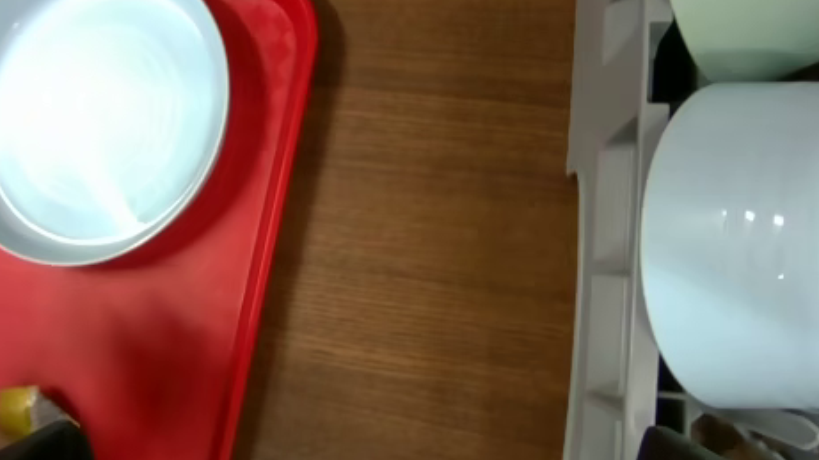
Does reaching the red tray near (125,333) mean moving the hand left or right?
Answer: left
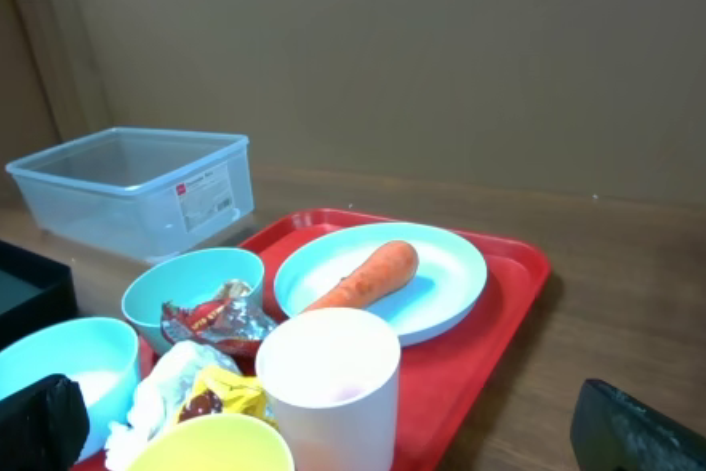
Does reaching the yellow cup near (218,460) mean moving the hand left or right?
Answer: left
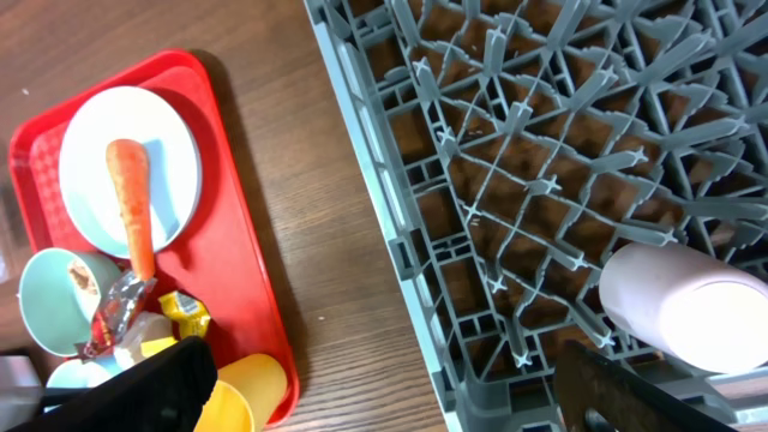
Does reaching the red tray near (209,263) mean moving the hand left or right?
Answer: left
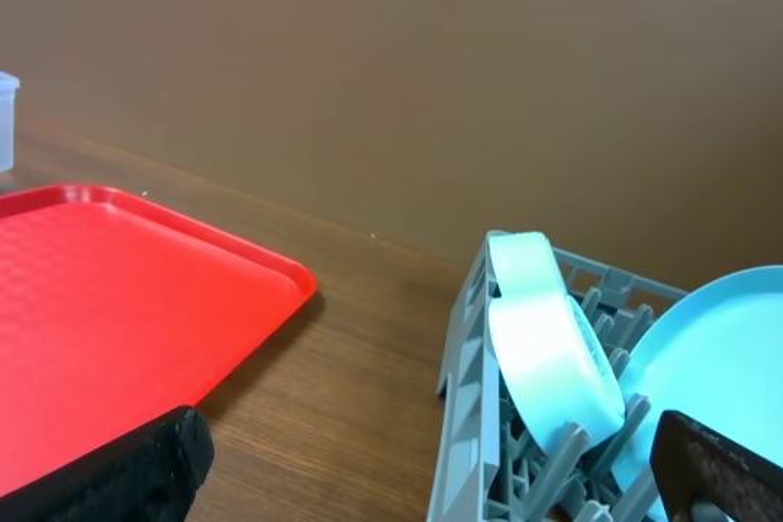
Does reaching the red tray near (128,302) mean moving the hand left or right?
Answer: left
